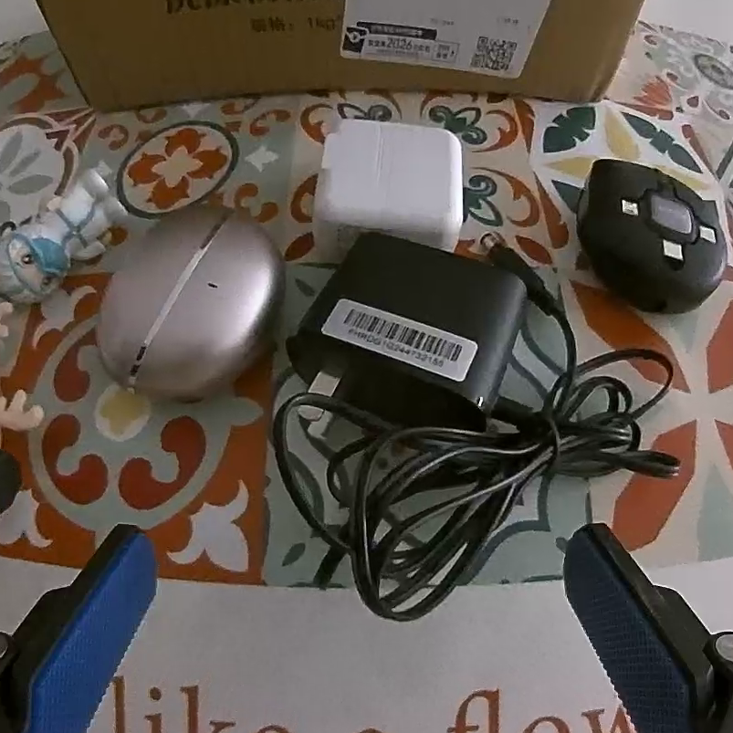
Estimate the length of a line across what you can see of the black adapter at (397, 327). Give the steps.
Actual size ≈ 5.1 cm
Endpoints: (315, 301), (507, 364)
Size in pixels = √((507 − 315)² + (364 − 301)²) = 202 px
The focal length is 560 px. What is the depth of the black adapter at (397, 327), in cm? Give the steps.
Depth = focal length × actual size ÷ size in pixels = 560 × 5.1 ÷ 202 = 14.1 cm
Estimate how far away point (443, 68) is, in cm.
20.3
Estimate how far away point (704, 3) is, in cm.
28.0
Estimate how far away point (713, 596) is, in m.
0.137
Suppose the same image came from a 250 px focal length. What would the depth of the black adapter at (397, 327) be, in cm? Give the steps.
Depth = focal length × actual size ÷ size in pixels = 250 × 5.1 ÷ 202 = 6.3 cm
